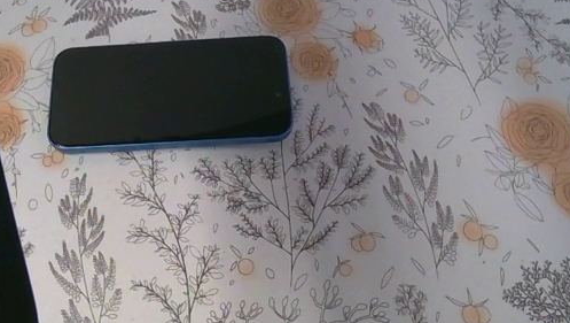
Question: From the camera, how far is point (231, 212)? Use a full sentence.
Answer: Point (231, 212) appears at a camera distance of 11.1 inches.

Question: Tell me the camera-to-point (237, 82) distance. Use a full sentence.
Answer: Looking through the camera, point (237, 82) is about 11.9 inches away.

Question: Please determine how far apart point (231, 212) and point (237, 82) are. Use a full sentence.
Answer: Point (237, 82) lies at a distance from point (231, 212) of about 3.1 inches.

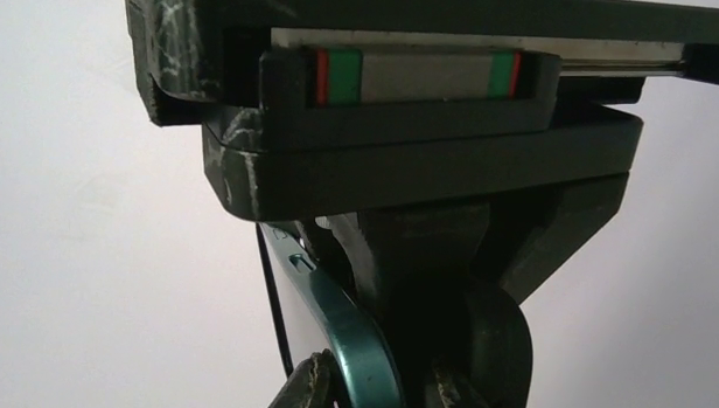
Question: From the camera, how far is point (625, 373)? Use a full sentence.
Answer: Point (625, 373) appears at a camera distance of 16.8 inches.

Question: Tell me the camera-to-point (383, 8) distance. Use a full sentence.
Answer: Looking through the camera, point (383, 8) is about 2.4 inches away.

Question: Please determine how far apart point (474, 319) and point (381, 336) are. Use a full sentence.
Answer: Point (381, 336) lies at a distance from point (474, 319) of about 0.6 inches.

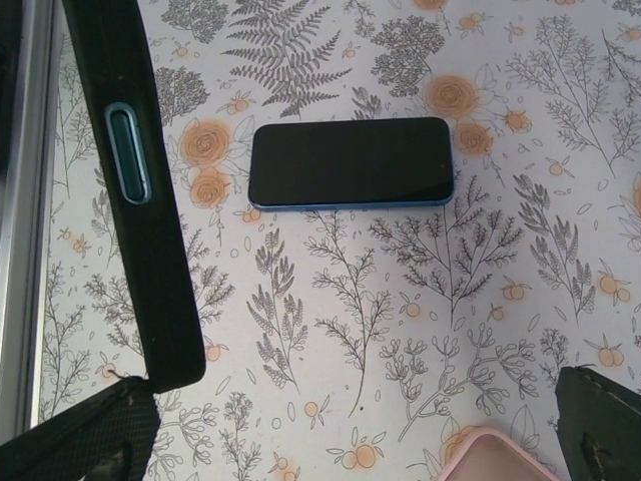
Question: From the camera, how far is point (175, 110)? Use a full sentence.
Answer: Point (175, 110) appears at a camera distance of 14.1 inches.

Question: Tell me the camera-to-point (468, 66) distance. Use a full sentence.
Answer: Looking through the camera, point (468, 66) is about 13.4 inches away.

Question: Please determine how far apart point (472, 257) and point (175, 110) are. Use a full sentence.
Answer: Point (175, 110) lies at a distance from point (472, 257) of about 10.2 inches.

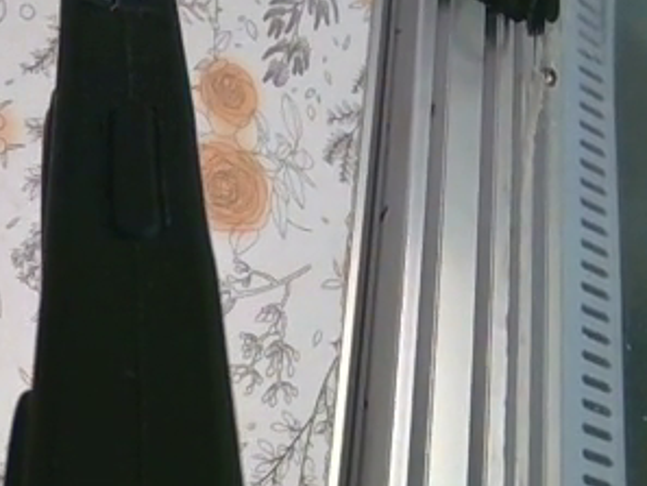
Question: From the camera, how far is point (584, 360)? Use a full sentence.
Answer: Point (584, 360) appears at a camera distance of 18.0 inches.

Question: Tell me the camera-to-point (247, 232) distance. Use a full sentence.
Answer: Looking through the camera, point (247, 232) is about 14.4 inches away.

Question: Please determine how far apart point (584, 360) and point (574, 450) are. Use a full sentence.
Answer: Point (574, 450) lies at a distance from point (584, 360) of about 1.7 inches.

